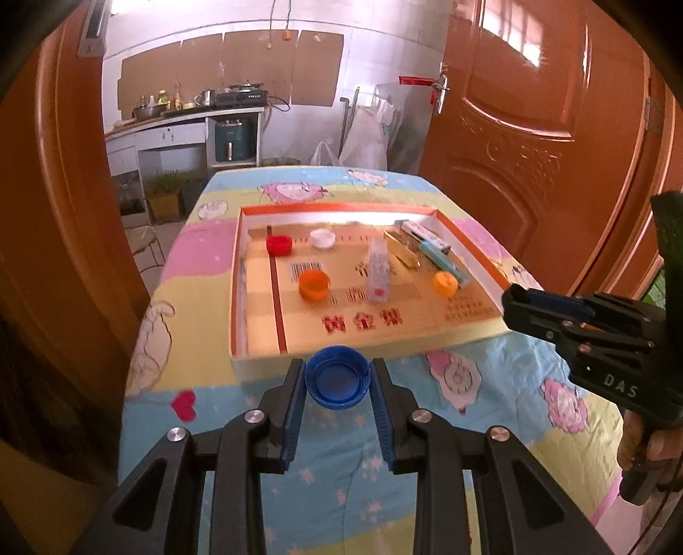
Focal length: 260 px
- distance camera the spot at pixel (218, 139)
[centimetres] No need to be exact.
- The spot at pixel (218, 139) sits about 130 cm away.
- the spot at pixel (514, 313) further than 9 cm from cam
- yes
- Along the optical axis, what's the offset from the spot at pixel (180, 273) to the spot at pixel (440, 232) (centimetres)? No need to be exact.
- 13 cm.
- Distance from the spot at pixel (440, 232) to the spot at pixel (514, 313) (centimetres)? No need to be exact.
- 26 cm or so.
- What distance separates the spot at pixel (439, 291) from the camera (centimetres)? No need to be exact.
- Looks like 28 cm.
